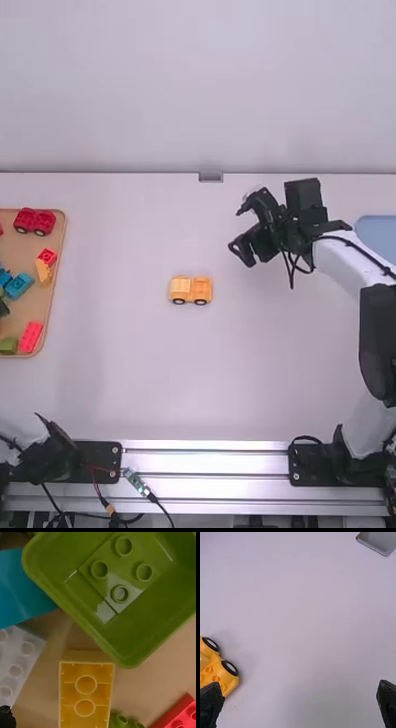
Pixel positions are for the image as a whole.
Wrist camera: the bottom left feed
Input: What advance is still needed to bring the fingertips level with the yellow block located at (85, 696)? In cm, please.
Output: 2.6 cm
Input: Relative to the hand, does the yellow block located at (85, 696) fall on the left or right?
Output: Left
